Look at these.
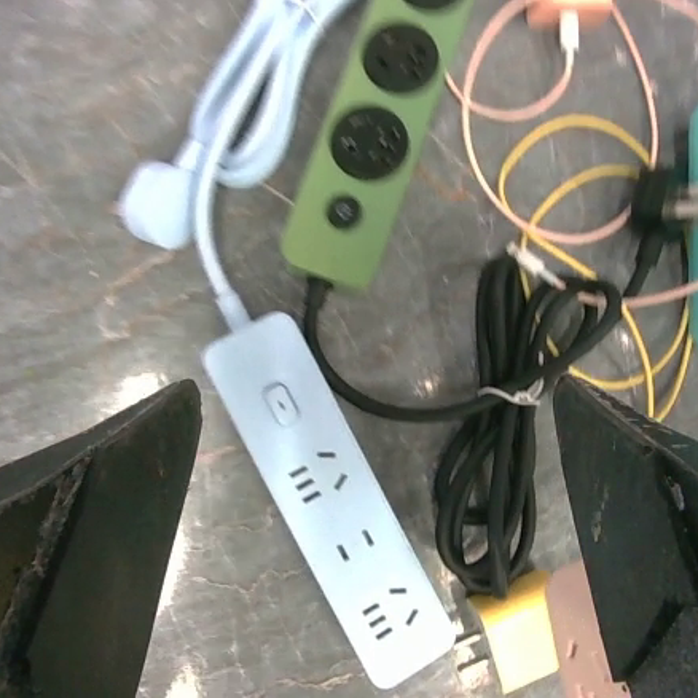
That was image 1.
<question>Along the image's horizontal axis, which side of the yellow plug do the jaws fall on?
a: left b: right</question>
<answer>a</answer>
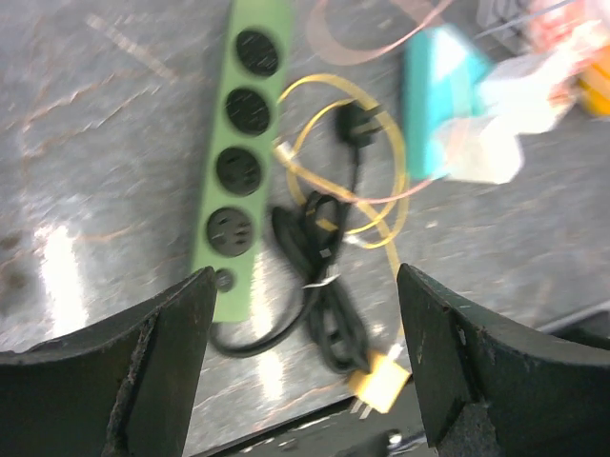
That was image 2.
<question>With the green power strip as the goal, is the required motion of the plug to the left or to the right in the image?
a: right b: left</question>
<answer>b</answer>
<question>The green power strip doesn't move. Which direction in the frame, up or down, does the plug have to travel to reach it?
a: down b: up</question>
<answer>b</answer>
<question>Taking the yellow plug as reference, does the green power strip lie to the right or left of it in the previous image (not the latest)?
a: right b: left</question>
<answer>b</answer>
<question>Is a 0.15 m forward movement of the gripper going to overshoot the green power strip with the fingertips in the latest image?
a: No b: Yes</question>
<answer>a</answer>
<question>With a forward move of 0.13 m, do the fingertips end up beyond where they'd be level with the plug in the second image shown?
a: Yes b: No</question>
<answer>b</answer>
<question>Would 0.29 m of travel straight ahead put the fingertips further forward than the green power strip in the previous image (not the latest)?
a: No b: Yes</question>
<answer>b</answer>
